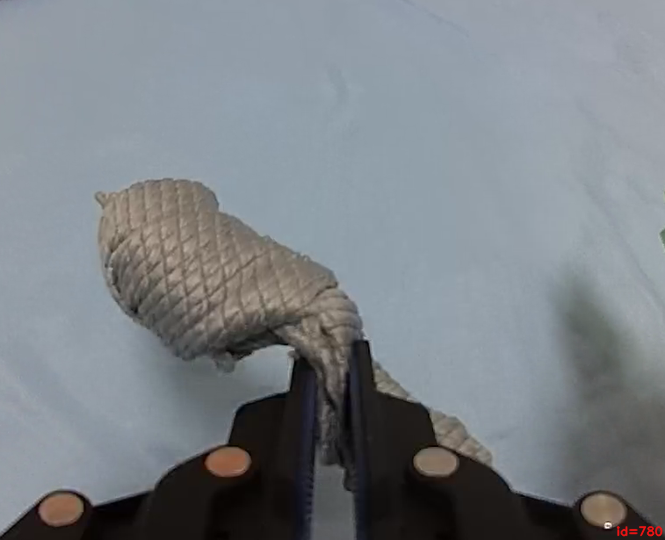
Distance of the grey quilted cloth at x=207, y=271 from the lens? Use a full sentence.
In camera coordinates, the grey quilted cloth at x=207, y=271 has a depth of 11.7 centimetres.
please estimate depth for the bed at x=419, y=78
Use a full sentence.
The z-distance from the camera to the bed at x=419, y=78 is 32.8 centimetres.
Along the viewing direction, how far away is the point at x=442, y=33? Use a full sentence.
The point at x=442, y=33 appears at a camera distance of 35.4 centimetres.
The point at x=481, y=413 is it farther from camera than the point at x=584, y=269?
no
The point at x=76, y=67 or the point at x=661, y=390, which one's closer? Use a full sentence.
Measured from the camera, the closer of the point at x=661, y=390 and the point at x=76, y=67 is the point at x=661, y=390.
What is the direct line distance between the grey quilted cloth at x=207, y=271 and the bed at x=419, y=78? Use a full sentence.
The vector from the grey quilted cloth at x=207, y=271 to the bed at x=419, y=78 has a length of 25.8 centimetres.
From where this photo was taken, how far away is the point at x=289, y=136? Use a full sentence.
The camera is separated from the point at x=289, y=136 by 29.4 centimetres.
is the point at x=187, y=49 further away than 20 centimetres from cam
yes
